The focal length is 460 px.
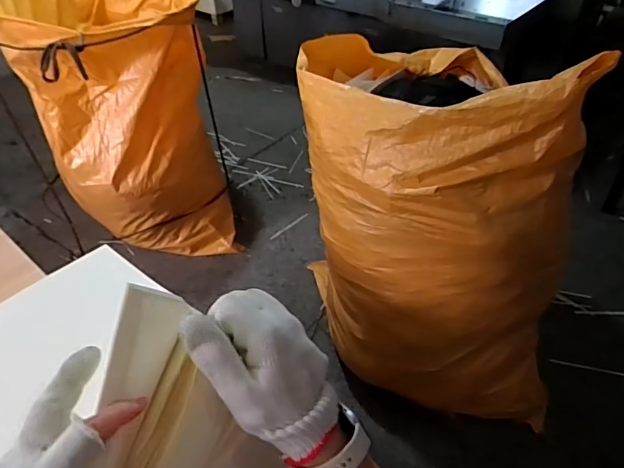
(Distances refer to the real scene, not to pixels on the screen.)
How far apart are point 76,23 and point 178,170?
0.815 meters

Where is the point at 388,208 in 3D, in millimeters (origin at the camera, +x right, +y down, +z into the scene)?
(190, -63, 1144)

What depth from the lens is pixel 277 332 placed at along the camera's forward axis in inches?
12.36

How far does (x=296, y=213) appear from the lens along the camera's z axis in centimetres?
227.1

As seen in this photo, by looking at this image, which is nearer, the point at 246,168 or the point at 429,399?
the point at 429,399

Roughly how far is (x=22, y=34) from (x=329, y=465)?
182.9 centimetres

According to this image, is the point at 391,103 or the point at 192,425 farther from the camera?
the point at 391,103

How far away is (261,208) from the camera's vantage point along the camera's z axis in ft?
7.467

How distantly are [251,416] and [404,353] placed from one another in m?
1.174

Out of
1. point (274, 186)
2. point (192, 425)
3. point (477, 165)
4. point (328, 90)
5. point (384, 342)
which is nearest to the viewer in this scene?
point (192, 425)

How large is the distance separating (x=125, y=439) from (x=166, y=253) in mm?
1761

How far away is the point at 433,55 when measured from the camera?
1.525 metres

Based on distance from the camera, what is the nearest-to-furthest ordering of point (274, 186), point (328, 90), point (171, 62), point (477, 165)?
point (477, 165)
point (328, 90)
point (171, 62)
point (274, 186)

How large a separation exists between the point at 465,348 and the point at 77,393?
4.194ft

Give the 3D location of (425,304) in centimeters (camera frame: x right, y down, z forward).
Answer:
(31.6, 19.6, 127.9)

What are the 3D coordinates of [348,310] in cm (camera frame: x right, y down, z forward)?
(11.5, 23.8, 142.5)

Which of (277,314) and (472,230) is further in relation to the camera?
(472,230)

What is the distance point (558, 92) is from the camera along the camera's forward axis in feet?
3.022

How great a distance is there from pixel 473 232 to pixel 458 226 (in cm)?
4.3

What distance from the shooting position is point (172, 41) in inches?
64.06

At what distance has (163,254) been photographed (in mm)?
2046

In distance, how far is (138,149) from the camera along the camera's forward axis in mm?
1708

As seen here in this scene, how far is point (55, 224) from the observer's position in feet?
7.213
